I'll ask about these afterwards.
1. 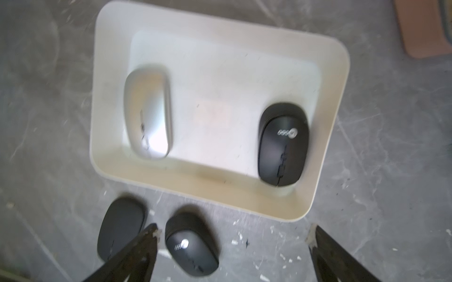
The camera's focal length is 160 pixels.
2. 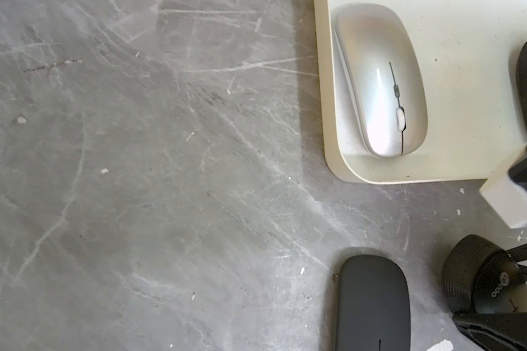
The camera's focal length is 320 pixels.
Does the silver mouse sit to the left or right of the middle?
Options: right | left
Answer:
right
